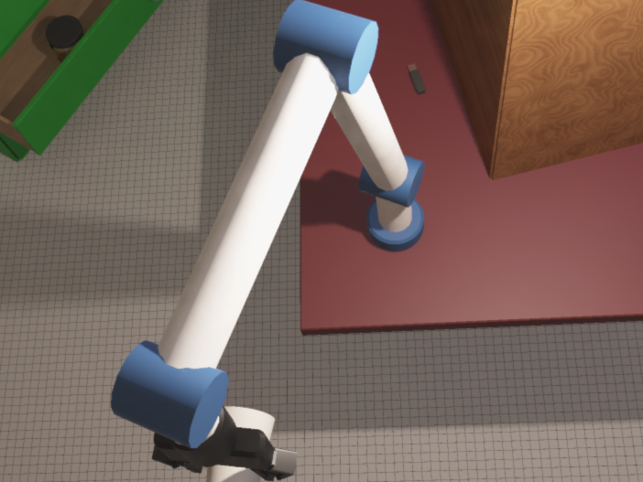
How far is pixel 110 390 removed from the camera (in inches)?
78.05

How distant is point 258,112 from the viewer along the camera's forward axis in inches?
86.90

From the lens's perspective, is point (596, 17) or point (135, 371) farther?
point (596, 17)

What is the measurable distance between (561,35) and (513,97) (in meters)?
0.12

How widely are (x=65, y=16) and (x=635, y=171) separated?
4.284 ft

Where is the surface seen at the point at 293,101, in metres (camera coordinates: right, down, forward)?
(-0.022, -0.111, 0.732)

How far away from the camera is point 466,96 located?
1374mm

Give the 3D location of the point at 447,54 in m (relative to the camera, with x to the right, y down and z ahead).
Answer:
(0.196, -0.291, 1.447)

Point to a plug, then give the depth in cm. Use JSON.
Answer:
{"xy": [416, 79], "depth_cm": 142.7}

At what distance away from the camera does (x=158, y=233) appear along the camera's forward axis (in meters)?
2.11

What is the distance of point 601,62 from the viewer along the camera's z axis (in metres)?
1.12

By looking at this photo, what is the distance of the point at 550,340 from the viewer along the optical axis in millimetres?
1922

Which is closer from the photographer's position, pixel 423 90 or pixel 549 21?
pixel 549 21

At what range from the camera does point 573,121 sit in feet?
4.08

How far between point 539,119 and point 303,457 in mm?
953

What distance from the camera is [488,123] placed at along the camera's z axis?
1.26 metres

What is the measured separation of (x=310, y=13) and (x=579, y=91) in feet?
1.78
